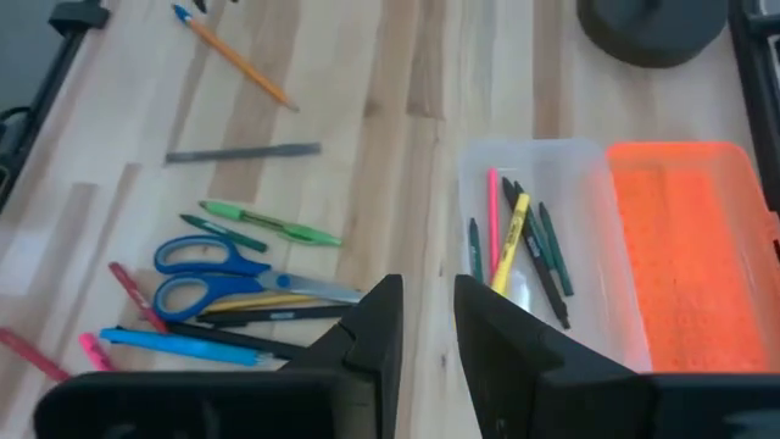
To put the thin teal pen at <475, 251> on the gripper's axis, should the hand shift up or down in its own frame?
Move down.
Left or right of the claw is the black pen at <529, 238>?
The answer is right.
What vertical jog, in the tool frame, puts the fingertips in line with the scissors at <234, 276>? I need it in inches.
The gripper's vertical error to the scissors at <234, 276>, expressed in its own frame, is 4.3 inches down.
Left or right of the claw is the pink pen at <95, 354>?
The answer is left.
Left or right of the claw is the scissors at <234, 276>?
The answer is left.
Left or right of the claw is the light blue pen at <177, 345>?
The answer is left.
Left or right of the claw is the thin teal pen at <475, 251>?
The answer is right.
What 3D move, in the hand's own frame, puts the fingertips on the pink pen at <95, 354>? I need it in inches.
The hand-frame displacement from the fingertips to the pink pen at <95, 354> is 9.9 inches to the left, 6.2 inches down and 6.5 inches forward.
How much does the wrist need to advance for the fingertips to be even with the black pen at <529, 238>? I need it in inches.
Approximately 9.0 inches.
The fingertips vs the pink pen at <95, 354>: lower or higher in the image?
The fingertips are higher in the image.
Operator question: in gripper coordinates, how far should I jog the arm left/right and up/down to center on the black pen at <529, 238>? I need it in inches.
It's 4.4 inches to the right and 3.2 inches down in the gripper's frame.
